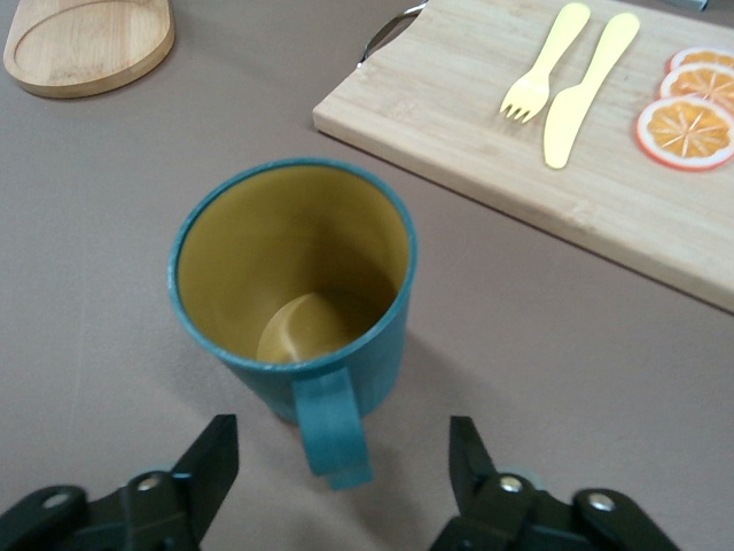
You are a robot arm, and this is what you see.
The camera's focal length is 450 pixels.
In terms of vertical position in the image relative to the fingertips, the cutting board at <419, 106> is further up.
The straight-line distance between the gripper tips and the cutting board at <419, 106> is 23.1 centimetres.
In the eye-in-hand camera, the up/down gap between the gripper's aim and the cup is 6.4 centimetres up.
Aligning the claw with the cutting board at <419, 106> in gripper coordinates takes 4.3 centimetres right and 16.8 centimetres up.
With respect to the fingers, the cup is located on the left.
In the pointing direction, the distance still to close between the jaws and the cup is 6.2 centimetres.
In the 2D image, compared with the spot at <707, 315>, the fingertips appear lower.
